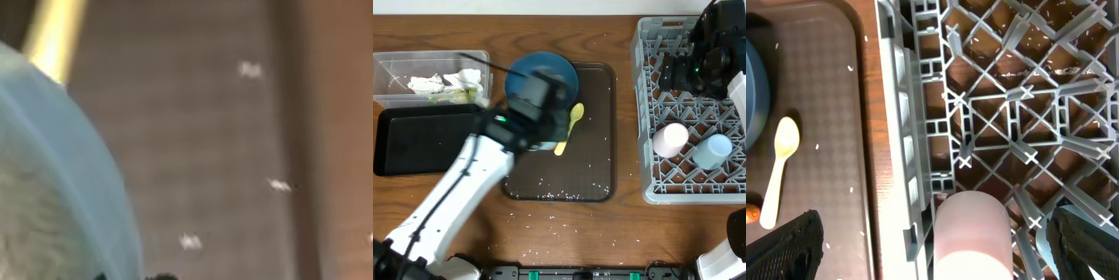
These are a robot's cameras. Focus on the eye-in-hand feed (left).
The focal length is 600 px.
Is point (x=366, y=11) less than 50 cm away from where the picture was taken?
yes
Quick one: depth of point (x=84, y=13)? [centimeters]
about 26.6 cm
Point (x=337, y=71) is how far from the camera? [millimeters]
about 320 mm
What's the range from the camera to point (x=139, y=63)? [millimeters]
about 278 mm
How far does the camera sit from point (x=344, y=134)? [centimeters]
about 32.4 cm
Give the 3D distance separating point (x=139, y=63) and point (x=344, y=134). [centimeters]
about 11.7 cm
